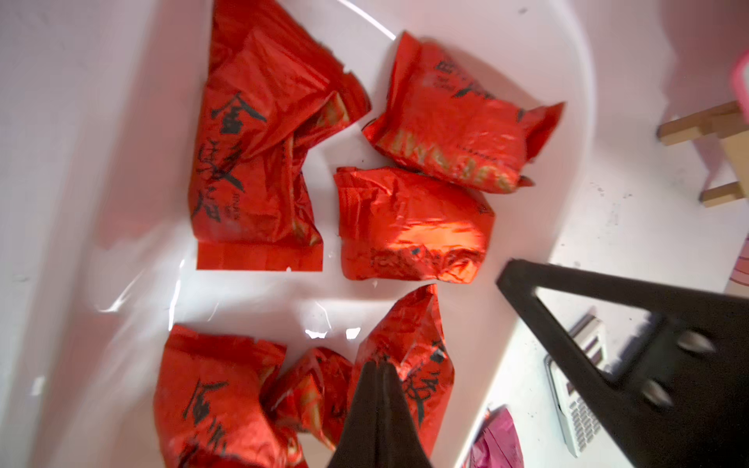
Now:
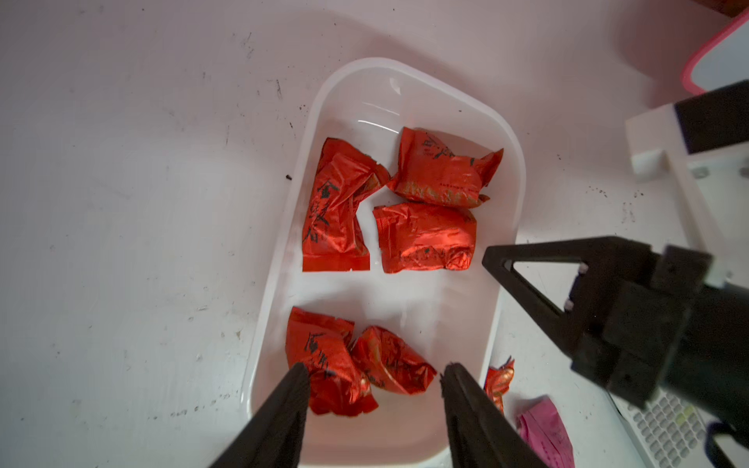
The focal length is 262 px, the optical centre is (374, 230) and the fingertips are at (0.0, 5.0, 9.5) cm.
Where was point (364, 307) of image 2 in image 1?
[304, 321]
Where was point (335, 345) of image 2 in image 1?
[243, 408]
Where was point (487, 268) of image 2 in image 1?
[503, 292]
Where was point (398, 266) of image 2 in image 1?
[367, 271]
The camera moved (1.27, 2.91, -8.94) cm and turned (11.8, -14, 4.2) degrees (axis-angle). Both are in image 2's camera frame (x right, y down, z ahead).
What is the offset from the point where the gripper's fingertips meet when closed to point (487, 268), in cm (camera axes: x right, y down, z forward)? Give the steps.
Same point in image 1: (503, 292)
Lens distortion: small
Corrected for the turn = (503, 292) rotated by (-11.8, 14, -4.2) degrees = (619, 356)
Disparity in x = 619 - 487 = 132 px
Pixels from centre = 619 - 374 = 245 px
Depth = (focal length · move right - pixels from centre · move ahead) / disparity = (262 · 1.27 - 245 · (-8.94)) / 132 = (332.74 - (-2190.3)) / 132 = 2523.04 / 132 = 19.1 cm
Right of the camera ≈ 8.2 cm
Down from the camera ≈ 2.6 cm
From the fingertips = (right, down, depth) - fingertips = (8.2, 2.6, 19.1) - (0.0, 5.0, 9.5) = (8.2, -2.4, 9.6) cm
Between the fingers? no
